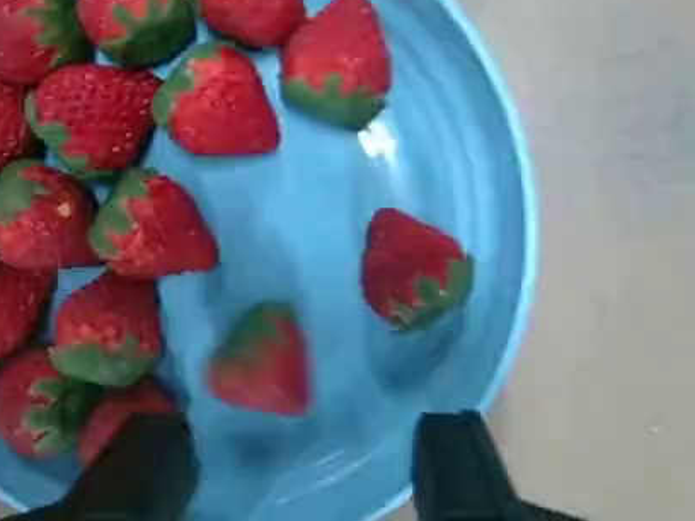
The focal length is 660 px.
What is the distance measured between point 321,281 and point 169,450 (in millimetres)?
91

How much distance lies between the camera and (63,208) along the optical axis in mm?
185

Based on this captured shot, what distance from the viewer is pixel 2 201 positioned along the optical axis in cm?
18.1

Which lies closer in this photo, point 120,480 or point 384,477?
point 120,480

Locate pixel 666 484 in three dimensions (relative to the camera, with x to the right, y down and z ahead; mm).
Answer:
(104, 73, 216)

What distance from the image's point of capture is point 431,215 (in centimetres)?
19.9

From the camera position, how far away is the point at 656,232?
0.662 feet

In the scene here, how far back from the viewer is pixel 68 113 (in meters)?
0.175

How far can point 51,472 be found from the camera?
0.682ft

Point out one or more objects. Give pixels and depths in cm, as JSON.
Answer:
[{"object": "bright blue plate", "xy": [464, 171], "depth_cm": 19.3}]

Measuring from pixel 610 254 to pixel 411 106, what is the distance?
0.077 meters

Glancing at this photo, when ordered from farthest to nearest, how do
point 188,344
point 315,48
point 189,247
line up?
point 188,344, point 189,247, point 315,48

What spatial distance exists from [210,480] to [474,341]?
0.096m

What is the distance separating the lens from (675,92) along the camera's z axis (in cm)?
19.4

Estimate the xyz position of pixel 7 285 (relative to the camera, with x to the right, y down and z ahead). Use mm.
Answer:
(-100, 7, 194)

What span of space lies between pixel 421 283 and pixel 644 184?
3.17 inches

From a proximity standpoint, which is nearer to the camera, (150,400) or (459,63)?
(459,63)

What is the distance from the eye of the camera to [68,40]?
178 mm
